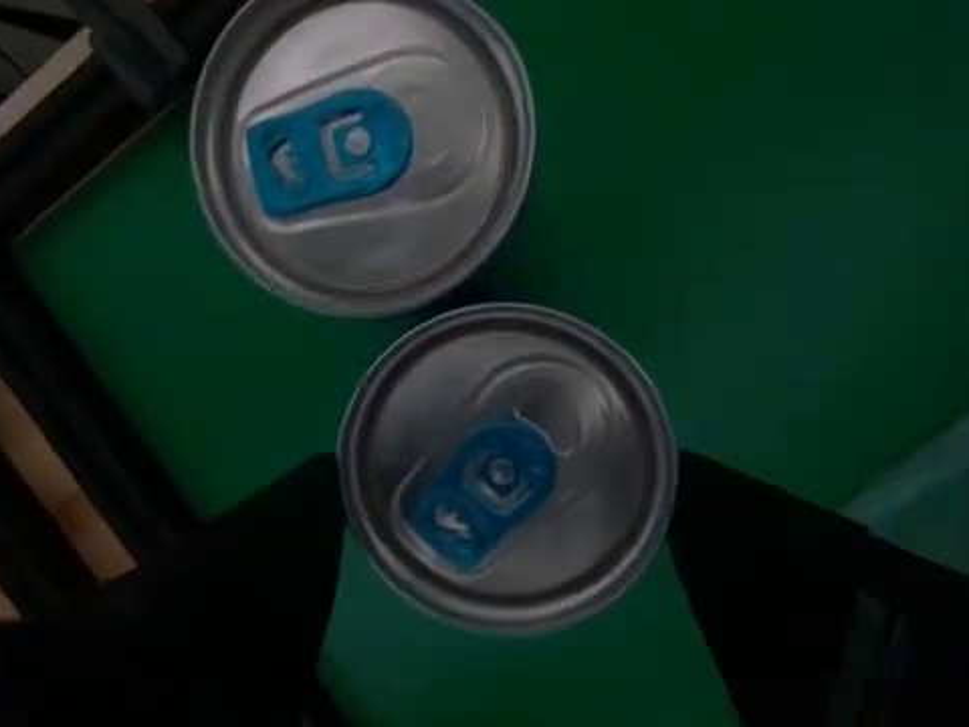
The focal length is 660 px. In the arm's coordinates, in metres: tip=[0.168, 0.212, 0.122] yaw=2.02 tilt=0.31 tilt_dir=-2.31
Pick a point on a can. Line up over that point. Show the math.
Can: at (509, 461)
Spot straight below the gripper: (497, 483)
Gap right in the image ≈ 0.002 m
Gap up in the image ≈ 0.006 m
Image right, in the arm's axes = (cos(yaw), sin(yaw)) = (cos(2.02), sin(2.02)) = (-0.434, 0.901)
Image up, in the arm's axes = (-sin(yaw), cos(yaw)) = (-0.901, -0.434)
Move = gap right * image right + gap up * image up = 0.002 * (-0.434, 0.901) + 0.006 * (-0.901, -0.434) = (-0.006, -0.001) m
Target = tip + move = (0.168, 0.212) + (-0.006, -0.001) = (0.162, 0.211) m
Length of the move = sqrt((-0.006)^2 + (-0.001)^2) = 0.006 m
Lined up before the move (within 0.02 m)? 0.006 < 0.02, so yes
